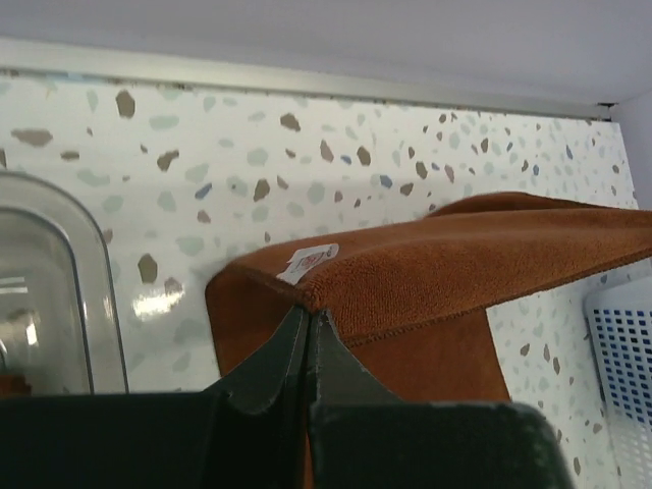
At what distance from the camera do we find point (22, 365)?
0.234m

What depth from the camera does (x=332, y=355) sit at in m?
0.095

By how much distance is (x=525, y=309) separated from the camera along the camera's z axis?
1.513ft

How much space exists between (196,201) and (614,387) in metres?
0.534

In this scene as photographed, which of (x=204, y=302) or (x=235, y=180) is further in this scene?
(x=235, y=180)

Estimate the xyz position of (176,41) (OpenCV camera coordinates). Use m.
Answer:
(-0.119, -0.158, 0.301)

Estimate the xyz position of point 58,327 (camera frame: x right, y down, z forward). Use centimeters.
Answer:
(-17.1, 5.0, 24.5)

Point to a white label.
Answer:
[309,261]

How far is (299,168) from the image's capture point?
343 mm

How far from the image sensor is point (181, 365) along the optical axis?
0.276 metres

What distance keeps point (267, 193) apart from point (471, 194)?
0.240 m

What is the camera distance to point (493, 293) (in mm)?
193

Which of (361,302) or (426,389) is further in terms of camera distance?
(426,389)

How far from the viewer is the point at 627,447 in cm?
51.0

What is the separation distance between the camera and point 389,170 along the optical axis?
0.391 m

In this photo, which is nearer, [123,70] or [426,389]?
[123,70]

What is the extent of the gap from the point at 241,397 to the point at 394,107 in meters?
0.386

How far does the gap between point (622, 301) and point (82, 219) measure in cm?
54.1
